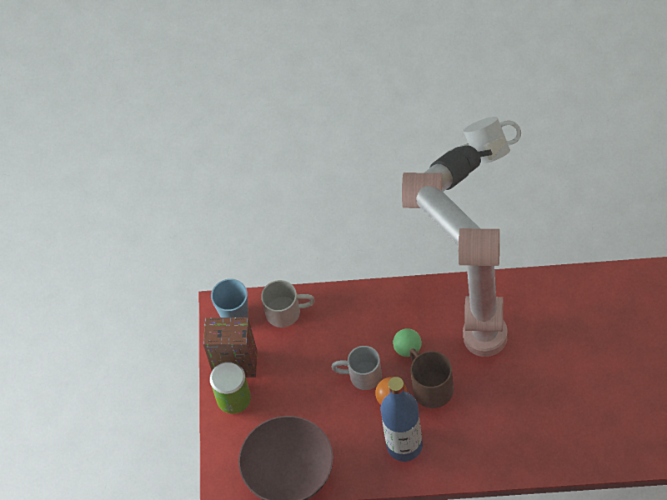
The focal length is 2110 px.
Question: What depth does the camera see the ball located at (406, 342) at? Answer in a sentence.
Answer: The distance from the camera to the ball located at (406, 342) comes out to 14.7 feet.

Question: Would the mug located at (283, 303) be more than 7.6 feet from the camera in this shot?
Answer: Yes.

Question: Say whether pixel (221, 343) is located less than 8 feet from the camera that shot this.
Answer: No.

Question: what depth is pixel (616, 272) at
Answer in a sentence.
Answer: Pixel (616, 272) has a depth from the camera of 15.1 feet.

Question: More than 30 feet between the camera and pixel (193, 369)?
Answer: No.

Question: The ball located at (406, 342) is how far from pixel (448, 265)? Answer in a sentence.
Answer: A string stretched from pixel (448, 265) to the ball located at (406, 342) would measure 3.6 feet.

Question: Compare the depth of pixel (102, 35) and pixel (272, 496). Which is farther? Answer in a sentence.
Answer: Of pixel (102, 35) and pixel (272, 496), the one sitting further away is pixel (102, 35).

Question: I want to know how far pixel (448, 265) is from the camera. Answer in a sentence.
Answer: Pixel (448, 265) lies at roughly 18.3 feet from the camera.

